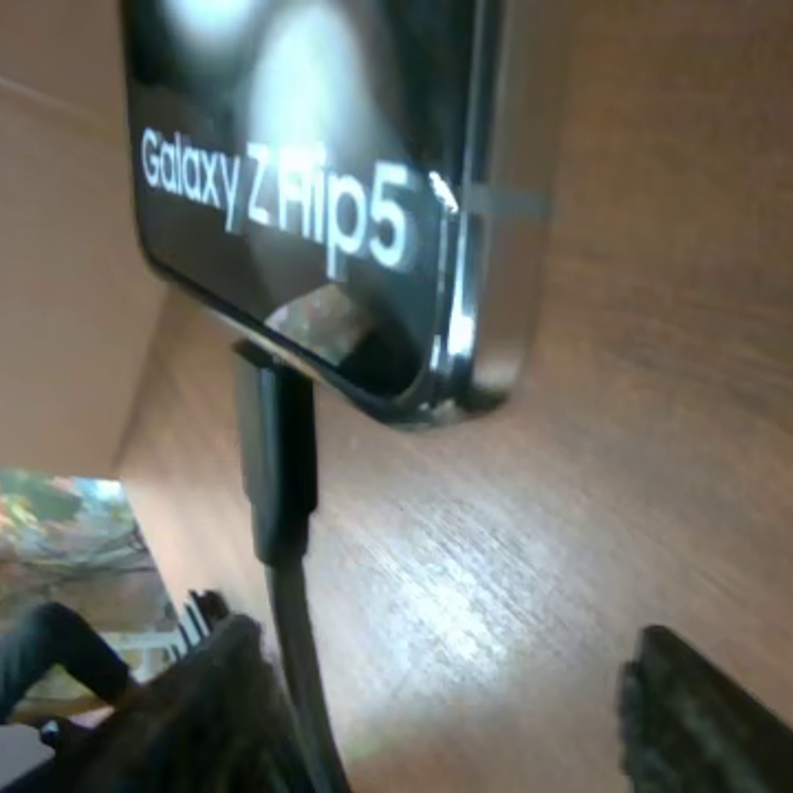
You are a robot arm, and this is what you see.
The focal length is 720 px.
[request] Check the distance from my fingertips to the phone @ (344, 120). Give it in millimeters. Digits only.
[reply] 70
